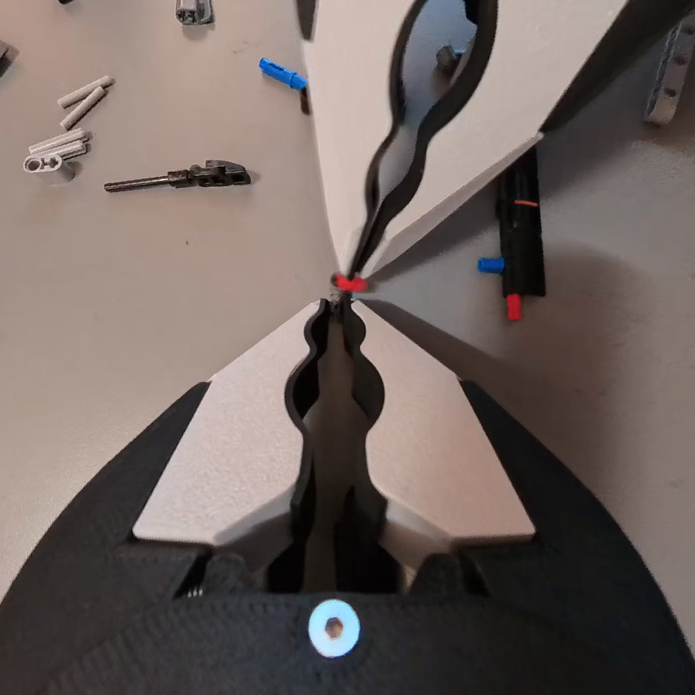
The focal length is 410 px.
1. Pixel (471,516) or pixel (73,77): which one is nearer the camera?
(a) pixel (73,77)
(b) pixel (471,516)
b
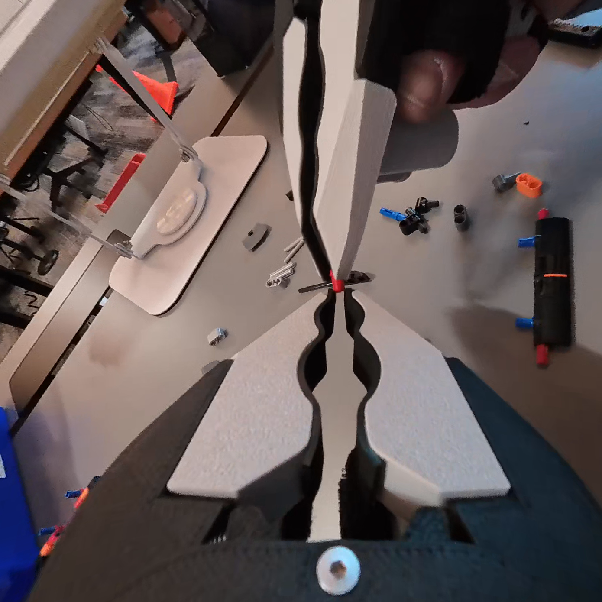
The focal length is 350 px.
2. Pixel (570,489) or pixel (2,4): which one is nearer the camera?
(a) pixel (570,489)
(b) pixel (2,4)
a
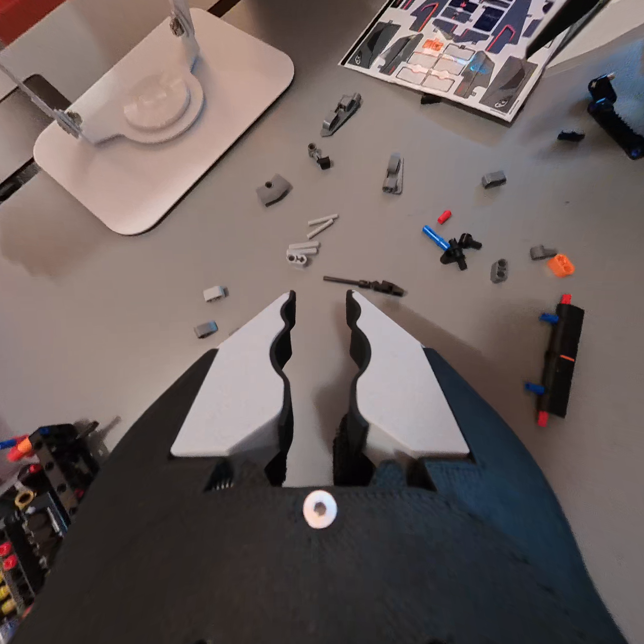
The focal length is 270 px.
3. Pixel (207,410) or pixel (60,60): which one is nearer the camera?
(a) pixel (207,410)
(b) pixel (60,60)
a
